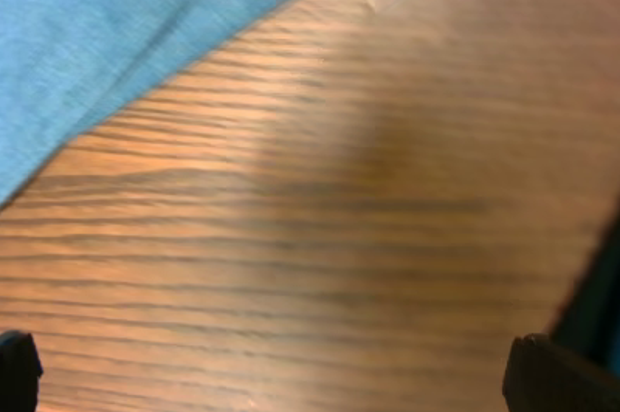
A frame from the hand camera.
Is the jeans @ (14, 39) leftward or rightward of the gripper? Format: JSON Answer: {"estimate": "left"}
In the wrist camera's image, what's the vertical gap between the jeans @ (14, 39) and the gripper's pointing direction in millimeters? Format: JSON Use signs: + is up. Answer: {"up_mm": 38}
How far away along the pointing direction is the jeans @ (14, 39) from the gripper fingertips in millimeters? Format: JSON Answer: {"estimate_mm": 130}
